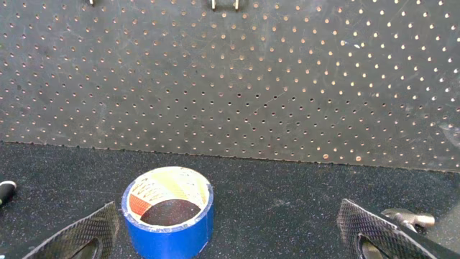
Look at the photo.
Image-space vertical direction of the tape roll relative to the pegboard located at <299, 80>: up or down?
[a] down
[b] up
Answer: a
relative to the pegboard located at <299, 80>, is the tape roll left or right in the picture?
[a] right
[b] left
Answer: b
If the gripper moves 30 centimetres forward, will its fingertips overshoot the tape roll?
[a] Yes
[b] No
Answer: a
